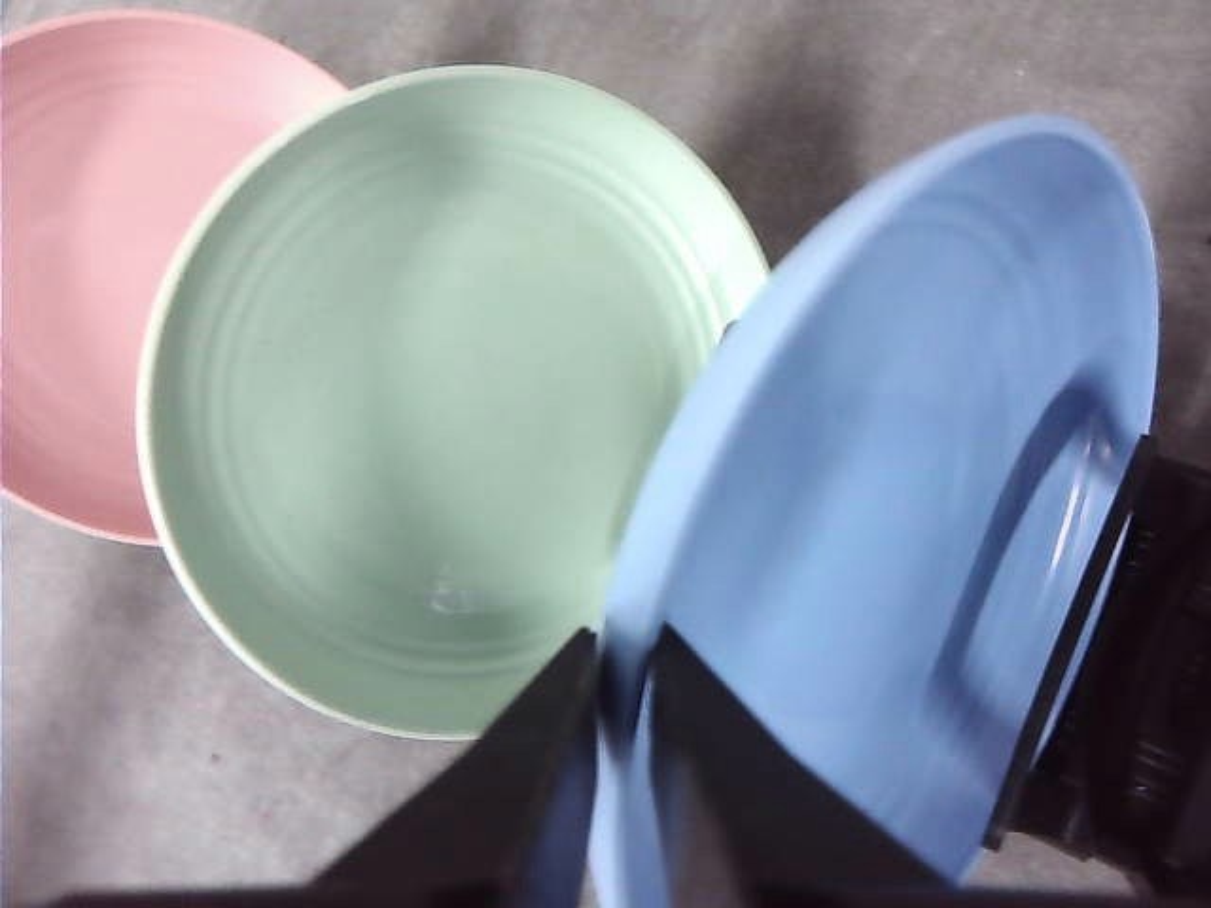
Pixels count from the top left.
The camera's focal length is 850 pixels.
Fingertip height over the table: 189 mm
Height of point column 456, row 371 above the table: 87 mm
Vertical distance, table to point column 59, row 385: 99 mm
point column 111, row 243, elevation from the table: 97 mm
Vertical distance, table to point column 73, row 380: 96 mm
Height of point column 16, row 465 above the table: 112 mm
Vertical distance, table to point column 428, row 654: 78 mm
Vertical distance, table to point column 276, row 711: 0 mm
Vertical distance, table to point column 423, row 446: 87 mm
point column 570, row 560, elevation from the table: 44 mm
